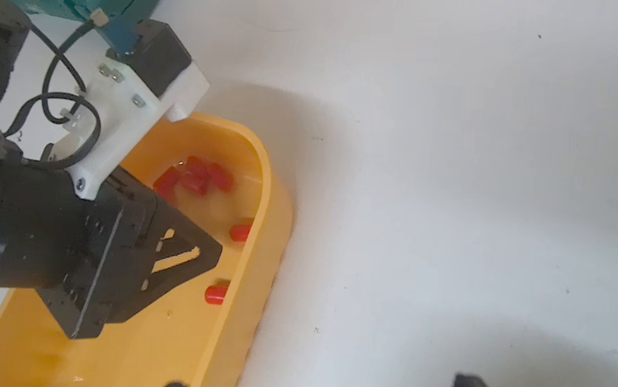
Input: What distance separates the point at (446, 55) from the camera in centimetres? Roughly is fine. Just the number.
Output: 35
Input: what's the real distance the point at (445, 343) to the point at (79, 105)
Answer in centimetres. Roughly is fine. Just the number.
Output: 25
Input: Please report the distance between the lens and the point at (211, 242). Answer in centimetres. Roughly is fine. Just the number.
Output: 31
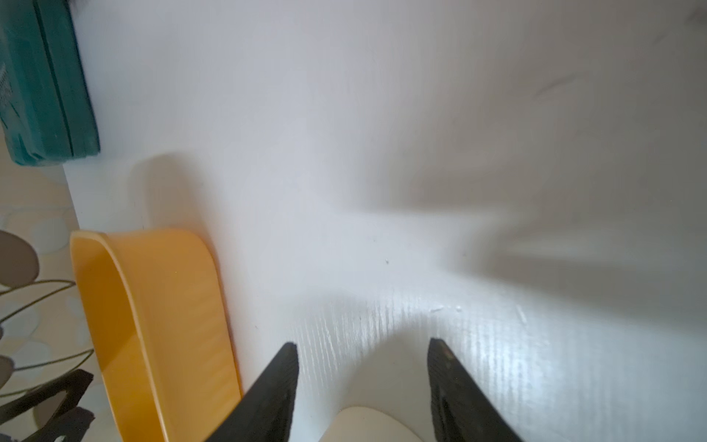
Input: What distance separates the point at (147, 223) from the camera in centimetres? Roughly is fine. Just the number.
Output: 30
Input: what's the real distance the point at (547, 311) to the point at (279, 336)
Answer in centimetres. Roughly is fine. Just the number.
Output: 18
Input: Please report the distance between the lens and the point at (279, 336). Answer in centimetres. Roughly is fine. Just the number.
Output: 20
